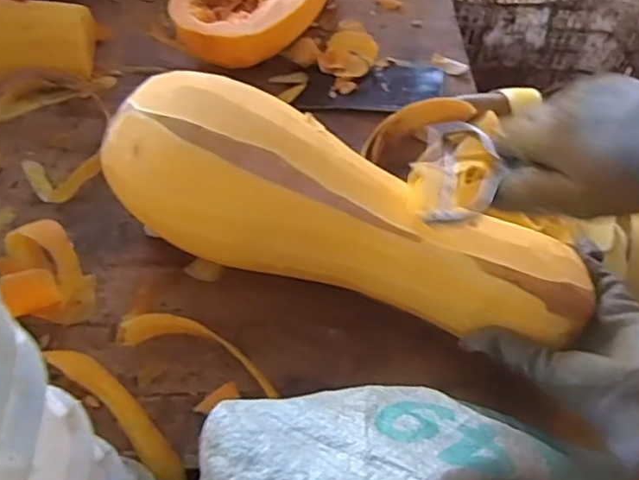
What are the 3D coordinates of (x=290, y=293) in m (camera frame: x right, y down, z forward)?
(-0.024, 0.044, 0.527)

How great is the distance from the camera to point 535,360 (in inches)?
16.72

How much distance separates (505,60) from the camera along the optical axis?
39.29 inches

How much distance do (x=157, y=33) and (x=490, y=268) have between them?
50.6 cm

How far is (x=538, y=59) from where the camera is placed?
3.274 feet

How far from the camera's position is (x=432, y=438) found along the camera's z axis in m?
0.33

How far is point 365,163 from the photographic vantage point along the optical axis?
480mm

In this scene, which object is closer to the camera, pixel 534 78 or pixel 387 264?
pixel 387 264

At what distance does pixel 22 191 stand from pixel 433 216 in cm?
41.6

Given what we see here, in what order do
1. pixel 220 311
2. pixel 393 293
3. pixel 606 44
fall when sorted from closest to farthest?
pixel 393 293 → pixel 220 311 → pixel 606 44

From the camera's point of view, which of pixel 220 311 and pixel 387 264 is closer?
pixel 387 264

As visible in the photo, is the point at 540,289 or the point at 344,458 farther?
the point at 540,289

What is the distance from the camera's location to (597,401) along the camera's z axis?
1.270 feet

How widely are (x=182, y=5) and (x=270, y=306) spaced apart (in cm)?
33.7

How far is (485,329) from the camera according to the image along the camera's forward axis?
1.460 feet

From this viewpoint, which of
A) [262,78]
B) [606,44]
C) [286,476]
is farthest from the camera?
[606,44]

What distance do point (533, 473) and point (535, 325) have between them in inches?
4.57

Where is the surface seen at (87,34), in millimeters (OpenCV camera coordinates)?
(-247, -221, 662)

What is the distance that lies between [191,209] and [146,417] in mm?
159

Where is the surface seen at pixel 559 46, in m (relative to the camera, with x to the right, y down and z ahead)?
(0.393, -0.317, 0.982)

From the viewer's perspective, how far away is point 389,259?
17.87 inches

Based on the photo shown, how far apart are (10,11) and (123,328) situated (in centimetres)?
38.7

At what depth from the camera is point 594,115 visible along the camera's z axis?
0.34m
